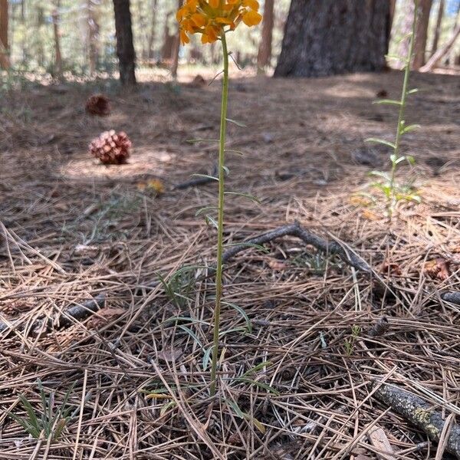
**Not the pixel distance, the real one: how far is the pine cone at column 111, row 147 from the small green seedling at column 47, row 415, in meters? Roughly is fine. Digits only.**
0.72

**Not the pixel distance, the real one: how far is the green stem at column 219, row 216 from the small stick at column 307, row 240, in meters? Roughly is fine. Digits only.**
0.26

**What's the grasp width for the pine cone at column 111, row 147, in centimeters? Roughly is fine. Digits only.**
8

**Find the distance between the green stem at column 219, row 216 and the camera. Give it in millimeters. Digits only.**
598

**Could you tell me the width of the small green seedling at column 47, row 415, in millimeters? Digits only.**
55

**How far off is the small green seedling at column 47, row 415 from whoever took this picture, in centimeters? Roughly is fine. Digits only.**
59

